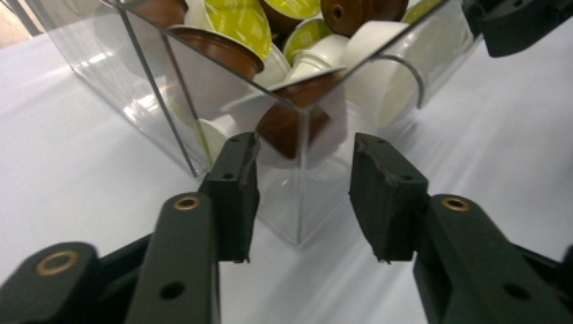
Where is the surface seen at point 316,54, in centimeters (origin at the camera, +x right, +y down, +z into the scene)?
(1.8, -6.3, 17.1)

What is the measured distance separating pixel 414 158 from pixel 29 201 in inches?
9.96

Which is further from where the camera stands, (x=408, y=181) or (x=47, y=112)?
(x=47, y=112)

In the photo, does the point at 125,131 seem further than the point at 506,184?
Yes

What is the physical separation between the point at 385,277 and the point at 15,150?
0.27 meters

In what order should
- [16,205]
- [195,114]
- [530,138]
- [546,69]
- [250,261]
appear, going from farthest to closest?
[546,69], [530,138], [16,205], [250,261], [195,114]

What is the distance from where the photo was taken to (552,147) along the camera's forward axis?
8.03 inches

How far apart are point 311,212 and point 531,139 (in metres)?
0.18

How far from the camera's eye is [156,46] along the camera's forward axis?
107 millimetres

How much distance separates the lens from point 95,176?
0.20m

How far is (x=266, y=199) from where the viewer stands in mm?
141

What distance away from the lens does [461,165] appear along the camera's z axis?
0.642 feet

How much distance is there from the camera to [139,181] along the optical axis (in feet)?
0.63

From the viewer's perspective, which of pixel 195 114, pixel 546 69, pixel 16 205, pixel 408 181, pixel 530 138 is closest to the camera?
pixel 408 181

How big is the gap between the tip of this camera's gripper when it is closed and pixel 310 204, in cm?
2.8

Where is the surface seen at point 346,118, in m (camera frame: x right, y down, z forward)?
(0.021, -0.015, 0.102)

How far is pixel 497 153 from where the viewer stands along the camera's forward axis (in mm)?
202

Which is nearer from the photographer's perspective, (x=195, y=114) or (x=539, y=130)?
(x=195, y=114)

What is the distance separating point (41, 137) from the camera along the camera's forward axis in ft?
0.72

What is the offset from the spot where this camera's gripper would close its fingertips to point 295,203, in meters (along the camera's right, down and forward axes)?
(-0.006, 0.014, 0.006)

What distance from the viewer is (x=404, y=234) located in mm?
78

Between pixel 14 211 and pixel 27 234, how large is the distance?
0.02 meters

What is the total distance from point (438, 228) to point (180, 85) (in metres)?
0.10

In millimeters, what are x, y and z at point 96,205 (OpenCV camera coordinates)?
(-119, 27, 182)

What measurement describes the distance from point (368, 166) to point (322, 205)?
0.06 m

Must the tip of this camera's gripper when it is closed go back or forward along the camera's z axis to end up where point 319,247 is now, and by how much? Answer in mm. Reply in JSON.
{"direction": "forward", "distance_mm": 51}

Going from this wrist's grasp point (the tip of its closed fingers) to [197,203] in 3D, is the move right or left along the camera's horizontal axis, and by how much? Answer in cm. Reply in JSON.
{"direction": "left", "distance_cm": 3.2}
